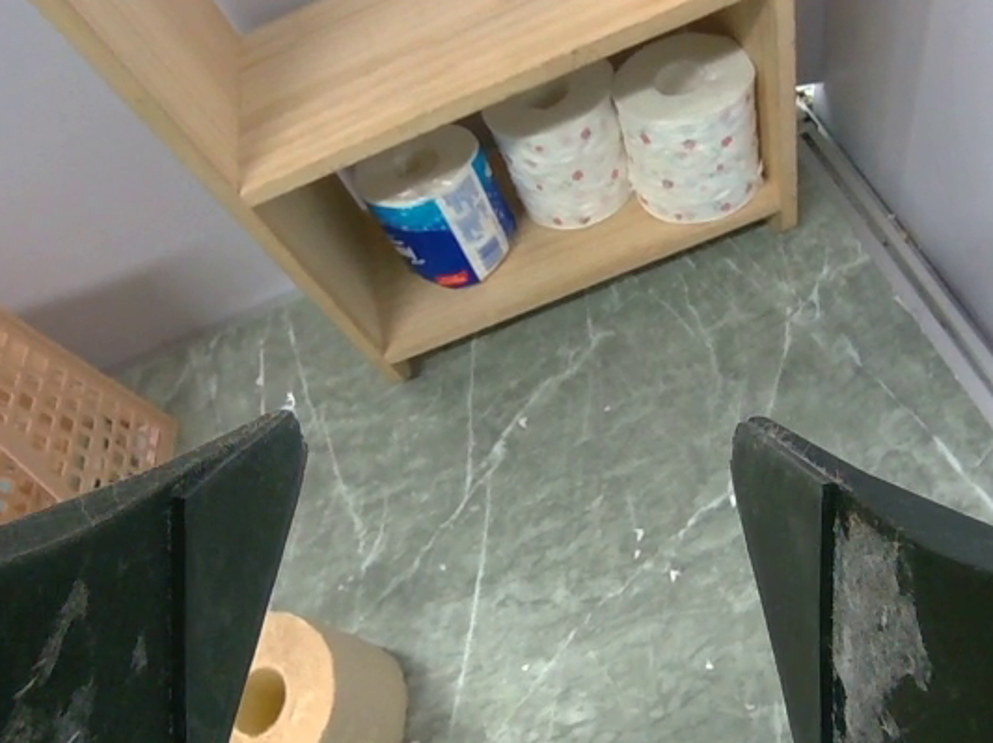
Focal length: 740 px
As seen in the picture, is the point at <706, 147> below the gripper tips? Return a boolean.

false

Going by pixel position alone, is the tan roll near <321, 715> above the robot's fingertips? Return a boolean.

false

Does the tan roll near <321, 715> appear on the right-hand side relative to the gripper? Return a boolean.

false

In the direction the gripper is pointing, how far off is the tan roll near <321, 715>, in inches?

1.0 in

